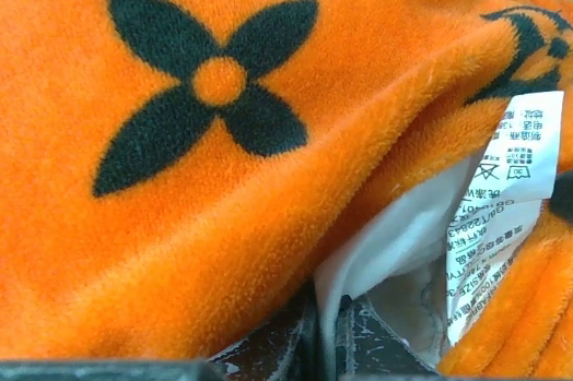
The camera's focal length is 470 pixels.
Q1. What is the real-world size of the white label at its longest? Tell me briefly.
A1. I make the white label about 6.7 cm.

Q2. Estimate the true distance between the pillow at (389, 240) and the white label at (521, 157). Tell me briefly.
A2. 4.2 cm

